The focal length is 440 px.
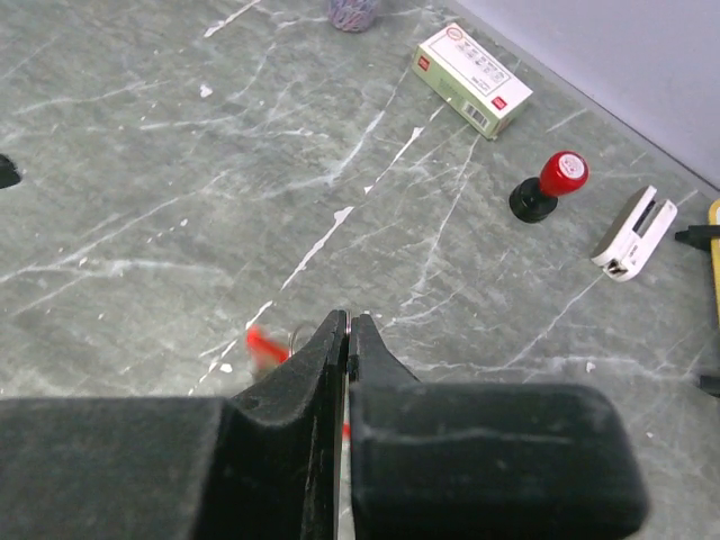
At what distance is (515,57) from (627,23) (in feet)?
0.357

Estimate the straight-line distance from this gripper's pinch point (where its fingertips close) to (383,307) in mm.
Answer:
233

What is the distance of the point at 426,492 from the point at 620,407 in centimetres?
43.6

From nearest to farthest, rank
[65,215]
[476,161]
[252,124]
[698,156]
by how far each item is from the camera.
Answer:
[65,215] → [252,124] → [476,161] → [698,156]

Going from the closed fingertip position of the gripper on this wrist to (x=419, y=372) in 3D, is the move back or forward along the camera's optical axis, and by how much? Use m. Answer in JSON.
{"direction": "forward", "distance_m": 0.220}

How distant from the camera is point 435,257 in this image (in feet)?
1.325

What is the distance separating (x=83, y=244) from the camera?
1.167 feet

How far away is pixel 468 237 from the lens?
0.415 m

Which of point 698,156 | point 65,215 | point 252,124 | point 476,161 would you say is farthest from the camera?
point 698,156

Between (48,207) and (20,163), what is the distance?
0.048 m

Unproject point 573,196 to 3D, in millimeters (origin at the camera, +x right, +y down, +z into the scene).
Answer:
(209, -72, 450)

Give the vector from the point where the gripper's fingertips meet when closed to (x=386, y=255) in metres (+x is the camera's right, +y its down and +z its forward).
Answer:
(0.019, -0.027, 0.247)

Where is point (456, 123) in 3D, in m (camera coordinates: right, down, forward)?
(0.090, -0.147, 0.453)

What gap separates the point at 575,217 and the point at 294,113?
297 mm

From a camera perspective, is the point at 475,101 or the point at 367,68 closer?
the point at 475,101

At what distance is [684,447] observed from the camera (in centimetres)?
38.8

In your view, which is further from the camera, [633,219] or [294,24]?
[294,24]

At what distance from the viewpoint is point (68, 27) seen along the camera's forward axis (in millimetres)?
413

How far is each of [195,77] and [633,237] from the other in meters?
0.444

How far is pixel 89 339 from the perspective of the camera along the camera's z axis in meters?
0.336

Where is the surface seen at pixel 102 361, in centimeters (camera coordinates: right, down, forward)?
(-20.1, 7.2, 33.2)

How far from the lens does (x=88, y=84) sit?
1.309ft

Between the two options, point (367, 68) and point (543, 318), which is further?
point (367, 68)

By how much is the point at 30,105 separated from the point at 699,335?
653 millimetres

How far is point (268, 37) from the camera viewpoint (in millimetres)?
447

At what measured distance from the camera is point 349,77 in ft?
1.471

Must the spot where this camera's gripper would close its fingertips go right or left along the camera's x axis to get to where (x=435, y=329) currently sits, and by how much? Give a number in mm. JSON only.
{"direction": "right", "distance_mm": 61}
